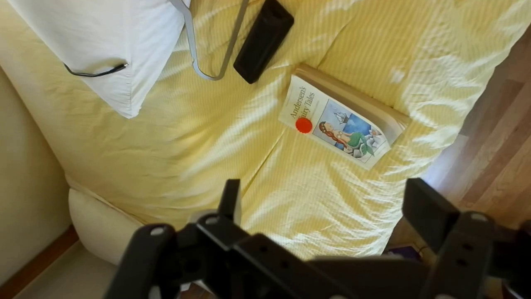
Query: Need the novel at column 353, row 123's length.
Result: Somewhere around 19.4 cm.
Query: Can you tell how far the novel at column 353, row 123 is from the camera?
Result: About 50.5 cm from the camera.
